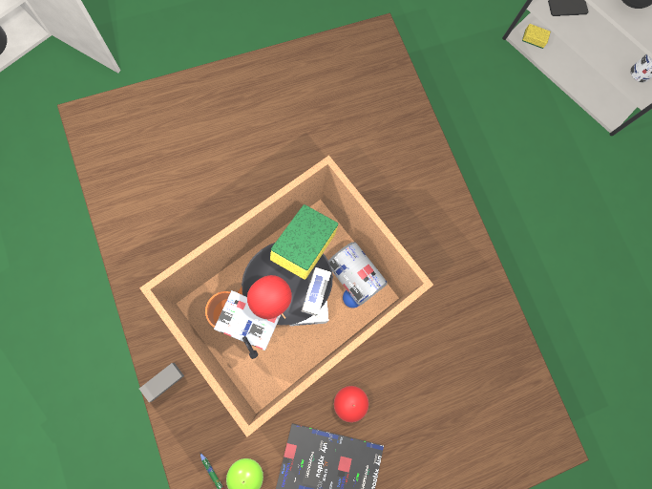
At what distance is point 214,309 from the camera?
1.12m

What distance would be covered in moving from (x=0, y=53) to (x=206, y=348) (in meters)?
1.50

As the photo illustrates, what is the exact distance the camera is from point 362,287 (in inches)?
41.12

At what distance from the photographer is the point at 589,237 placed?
1926 mm

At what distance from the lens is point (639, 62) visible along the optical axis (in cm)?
180.3

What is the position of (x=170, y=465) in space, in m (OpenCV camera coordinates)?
(-0.298, 0.424, 1.054)

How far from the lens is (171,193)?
3.837ft

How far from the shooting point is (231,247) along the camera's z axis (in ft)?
3.38

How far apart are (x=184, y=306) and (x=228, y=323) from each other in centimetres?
19.1

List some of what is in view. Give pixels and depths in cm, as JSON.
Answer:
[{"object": "sponge", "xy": [304, 242], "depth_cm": 94.6}, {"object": "book", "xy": [329, 469], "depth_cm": 106.3}, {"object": "pen", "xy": [212, 474], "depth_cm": 104.6}, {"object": "box", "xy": [316, 291], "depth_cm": 96.6}]

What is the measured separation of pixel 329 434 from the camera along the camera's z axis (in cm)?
107.7

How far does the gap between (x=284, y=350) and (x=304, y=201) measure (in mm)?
310

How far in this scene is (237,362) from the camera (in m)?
1.10

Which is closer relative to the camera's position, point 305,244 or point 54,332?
point 305,244

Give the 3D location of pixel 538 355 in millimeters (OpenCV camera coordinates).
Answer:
(459, 239, 1150)

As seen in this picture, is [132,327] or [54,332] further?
[54,332]

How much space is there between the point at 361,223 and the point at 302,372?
1.091 feet

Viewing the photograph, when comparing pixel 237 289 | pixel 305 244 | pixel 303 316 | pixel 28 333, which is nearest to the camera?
pixel 305 244
